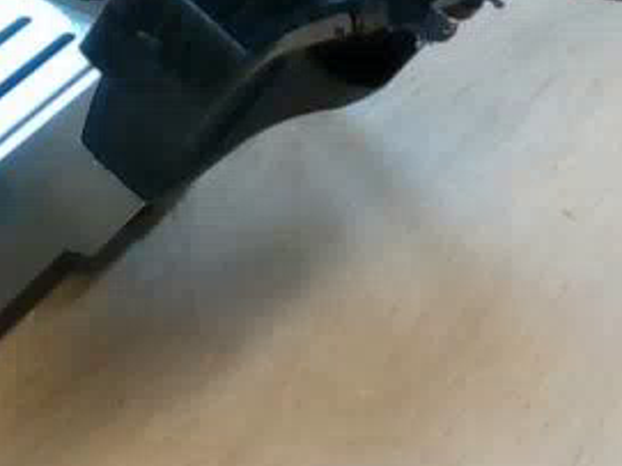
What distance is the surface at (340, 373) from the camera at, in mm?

about 397 mm

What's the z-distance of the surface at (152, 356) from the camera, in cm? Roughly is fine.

about 39 cm

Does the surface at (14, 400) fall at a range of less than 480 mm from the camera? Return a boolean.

true

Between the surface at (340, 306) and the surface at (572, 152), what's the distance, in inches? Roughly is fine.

about 5 in

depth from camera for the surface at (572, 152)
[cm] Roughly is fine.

about 49 cm

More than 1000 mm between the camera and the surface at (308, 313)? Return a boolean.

false

